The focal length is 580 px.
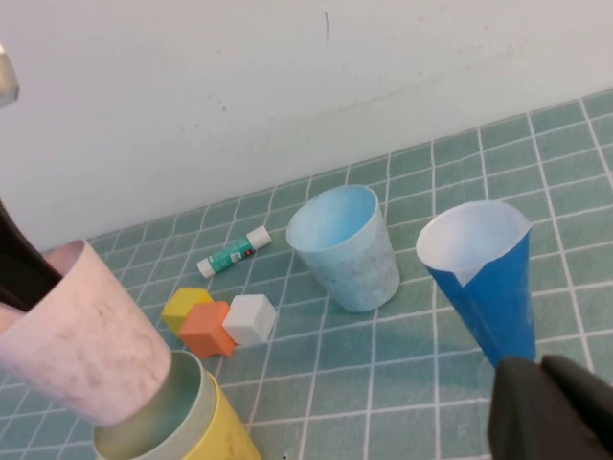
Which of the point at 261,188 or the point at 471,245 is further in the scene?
the point at 261,188

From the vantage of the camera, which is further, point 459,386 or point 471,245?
point 459,386

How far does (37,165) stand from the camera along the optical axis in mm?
767

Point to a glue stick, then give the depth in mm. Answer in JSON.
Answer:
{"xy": [234, 250], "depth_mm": 634}

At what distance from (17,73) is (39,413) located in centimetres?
38.1

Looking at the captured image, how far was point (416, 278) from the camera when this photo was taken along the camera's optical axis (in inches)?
19.64

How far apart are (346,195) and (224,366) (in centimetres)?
18.8

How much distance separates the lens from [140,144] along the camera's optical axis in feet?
2.352

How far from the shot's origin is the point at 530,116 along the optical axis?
0.603m

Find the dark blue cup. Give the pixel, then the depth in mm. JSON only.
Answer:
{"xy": [484, 278], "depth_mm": 299}

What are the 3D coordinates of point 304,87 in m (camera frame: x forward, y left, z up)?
(0.629, -0.005, 0.164)

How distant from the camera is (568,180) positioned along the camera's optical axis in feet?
1.670

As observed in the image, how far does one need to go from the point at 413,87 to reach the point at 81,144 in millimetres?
412

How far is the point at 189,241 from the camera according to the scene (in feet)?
2.366

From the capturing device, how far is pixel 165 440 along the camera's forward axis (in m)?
0.332

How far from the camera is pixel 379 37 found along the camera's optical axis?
57.8 cm

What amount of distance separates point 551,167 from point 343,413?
0.971ft

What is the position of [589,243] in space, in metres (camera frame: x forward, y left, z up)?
(0.448, -0.222, -0.004)

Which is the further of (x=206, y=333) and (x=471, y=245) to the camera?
(x=206, y=333)
